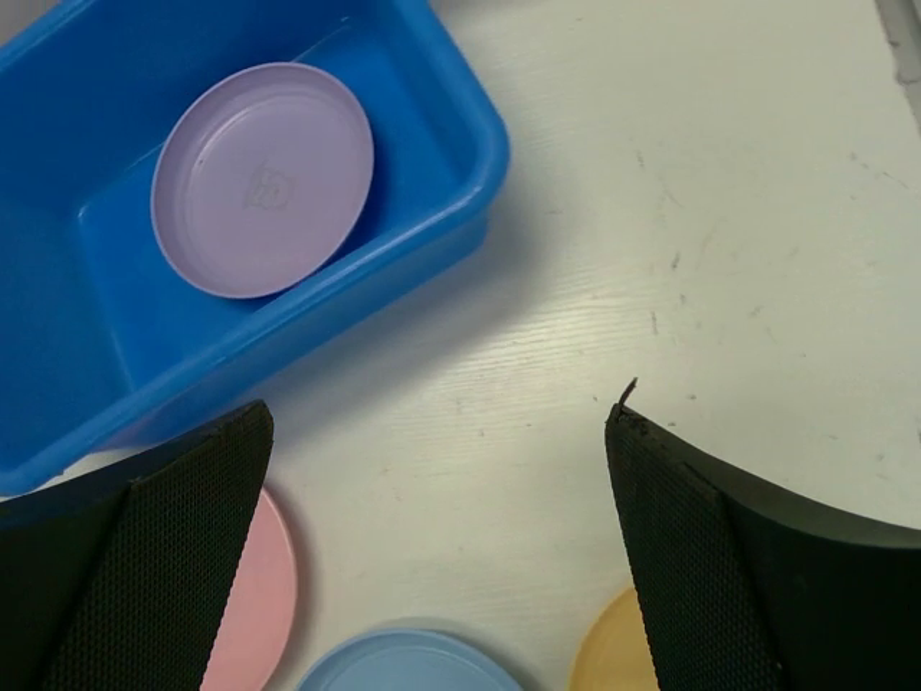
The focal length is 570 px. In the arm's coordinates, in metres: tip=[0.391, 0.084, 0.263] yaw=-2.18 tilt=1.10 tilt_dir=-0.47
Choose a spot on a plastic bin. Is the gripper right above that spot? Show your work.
Plastic bin: at (120, 356)
Spot straight below the gripper: (547, 448)
Error right in the picture ≈ -0.362 m
Error up in the picture ≈ 0.079 m
Picture right, in the arm's axes = (cos(yaw), sin(yaw)) = (cos(-2.18), sin(-2.18)) = (-0.572, -0.820)
Picture up, in the arm's axes = (-sin(yaw), cos(yaw)) = (0.820, -0.572)
Move = error right × picture right + error up × picture up = -0.362 × (-0.572, -0.820) + 0.079 × (0.820, -0.572) = (0.272, 0.252) m
New position = tip + move = (0.391, 0.084) + (0.272, 0.252) = (0.663, 0.336) m
Distance to move = √(0.272² + 0.252²) = 0.371 m
Lined up (within 0.02 m)? 0.371 ≥ 0.02, so no
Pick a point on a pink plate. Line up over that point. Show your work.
Pink plate: at (256, 619)
Spot straight below the gripper: (547, 448)
Error right in the picture ≈ -0.217 m
Error up in the picture ≈ -0.126 m
Picture right, in the arm's axes = (cos(yaw), sin(yaw)) = (cos(-2.18), sin(-2.18)) = (-0.572, -0.820)
Picture up, in the arm's axes = (-sin(yaw), cos(yaw)) = (0.820, -0.572)
Move = error right × picture right + error up × picture up = -0.217 × (-0.572, -0.820) + (-0.126) × (0.820, -0.572) = (0.021, 0.250) m
New position = tip + move = (0.391, 0.084) + (0.021, 0.250) = (0.412, 0.334) m
Distance to move = √(0.021² + 0.250²) = 0.251 m
Already lined up (within 0.02 m)? 0.251 ≥ 0.02, so no
